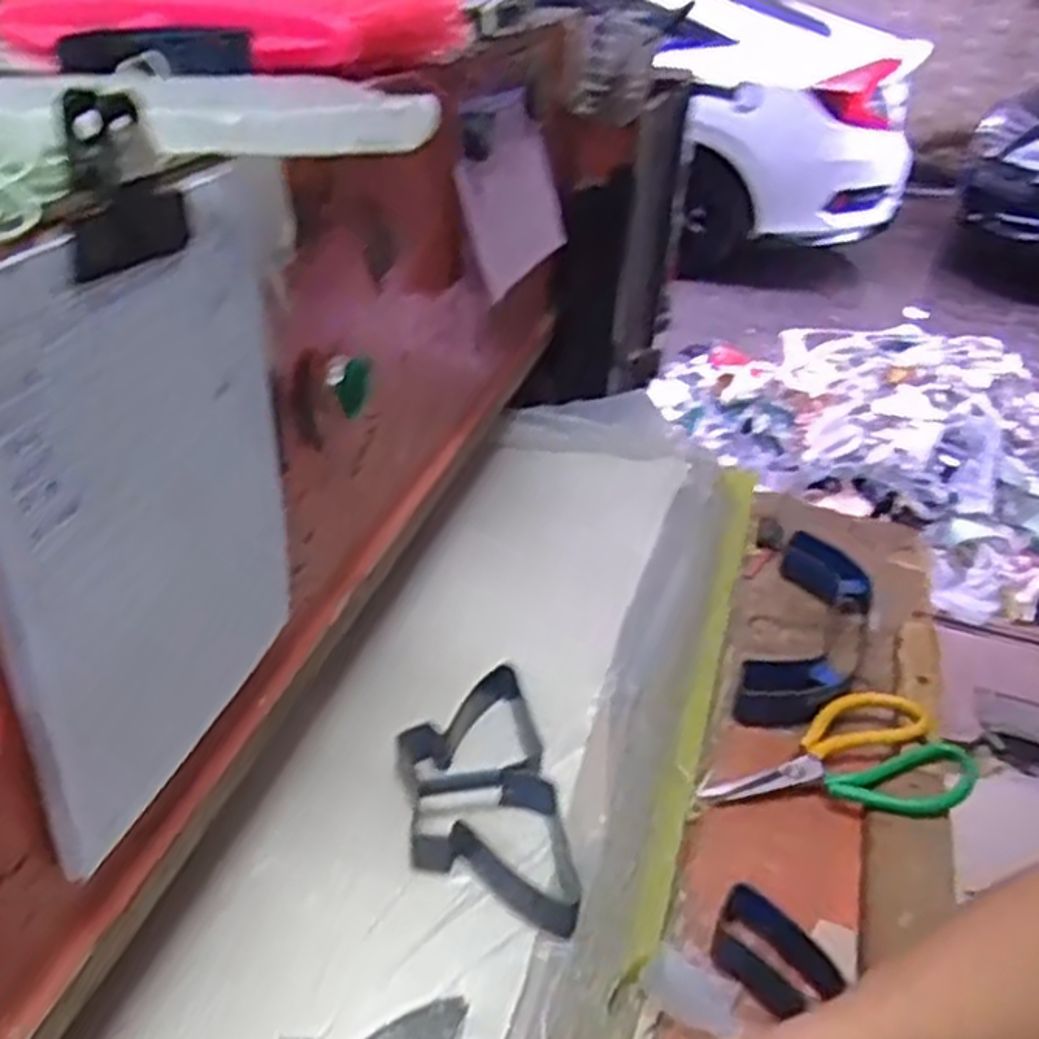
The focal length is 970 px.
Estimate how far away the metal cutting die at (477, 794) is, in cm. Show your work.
Edge pixels: (495, 666), (566, 940)
Real size ≈ 18.5 cm
Apparent size = √((566 - 495)² + (940 - 666)²) = 283 px
Distance from the camera = focal length × real size / apparent size = 970 × 18.5 / 283 = 63.4 cm
